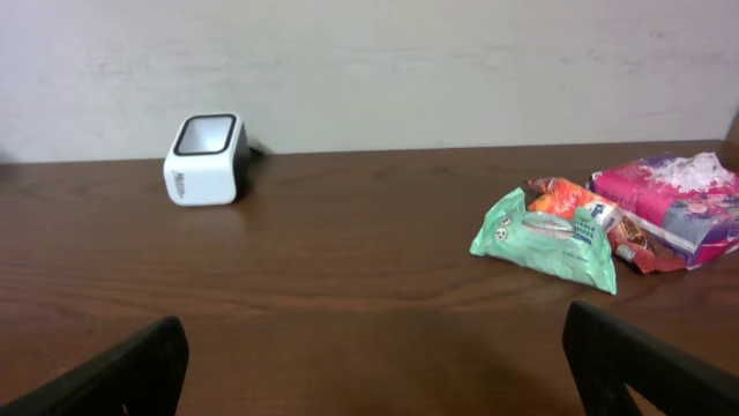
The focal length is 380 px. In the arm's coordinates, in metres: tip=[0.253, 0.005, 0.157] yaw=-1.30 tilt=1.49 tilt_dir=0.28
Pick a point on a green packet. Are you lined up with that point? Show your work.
Green packet: at (550, 244)
Going straight down, the gripper lands: below the picture
Offset right in the picture ≈ 0.157 m
Offset up in the picture ≈ 0.212 m
Picture right, in the arm's axes = (cos(yaw), sin(yaw)) = (cos(-1.30), sin(-1.30)) = (0.267, -0.964)
Picture up, in the arm's axes = (-sin(yaw), cos(yaw)) = (0.964, 0.267)
Move = offset right × picture right + offset up × picture up = 0.157 × (0.267, -0.964) + 0.212 × (0.964, 0.267) = (0.246, -0.095) m
New position = tip + move = (0.253, 0.005) + (0.246, -0.095) = (0.499, -0.090) m
Distance to move = √(0.246² + (-0.095)²) = 0.264 m
Lined up (within 0.02 m)? 0.264 ≥ 0.02, so no
